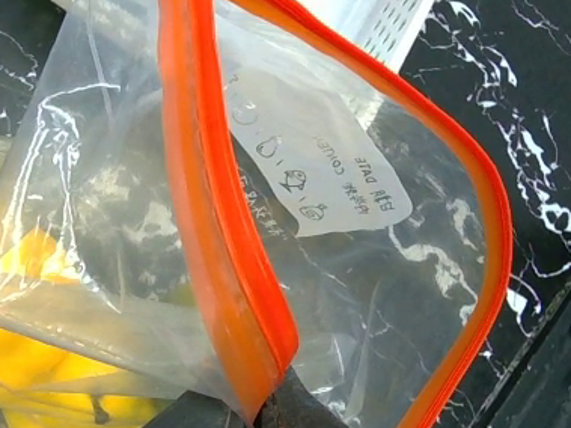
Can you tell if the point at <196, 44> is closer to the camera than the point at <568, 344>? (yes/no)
Yes.

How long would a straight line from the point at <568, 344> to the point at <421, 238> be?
14cm.

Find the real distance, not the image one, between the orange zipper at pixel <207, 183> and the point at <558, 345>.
41cm.

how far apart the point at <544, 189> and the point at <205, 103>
41cm.

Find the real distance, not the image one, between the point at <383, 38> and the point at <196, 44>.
27cm.

